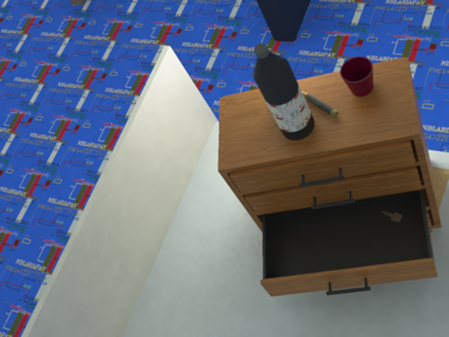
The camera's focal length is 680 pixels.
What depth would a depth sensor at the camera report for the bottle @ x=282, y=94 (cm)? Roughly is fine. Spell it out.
one hundred fifty-seven centimetres
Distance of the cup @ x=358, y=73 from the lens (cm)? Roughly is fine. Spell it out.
one hundred seventy-three centimetres
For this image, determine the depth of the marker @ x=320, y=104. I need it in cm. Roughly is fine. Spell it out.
one hundred seventy-three centimetres
